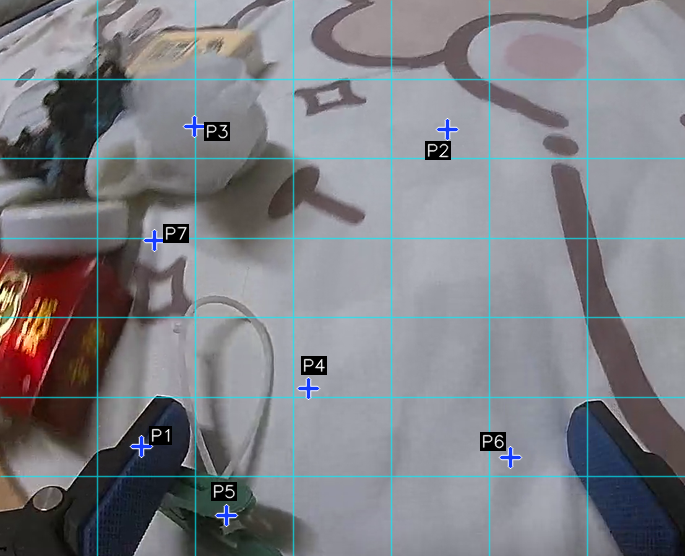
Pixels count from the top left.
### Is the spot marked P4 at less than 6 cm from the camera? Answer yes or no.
No

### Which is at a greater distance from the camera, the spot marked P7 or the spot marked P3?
The spot marked P7

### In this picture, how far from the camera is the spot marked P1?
8.5 cm

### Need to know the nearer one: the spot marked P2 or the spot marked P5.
The spot marked P5

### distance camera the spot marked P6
9.6 cm

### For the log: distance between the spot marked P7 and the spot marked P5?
10.1 cm

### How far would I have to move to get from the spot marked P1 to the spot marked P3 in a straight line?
9.2 cm

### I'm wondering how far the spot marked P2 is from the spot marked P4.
10.8 cm

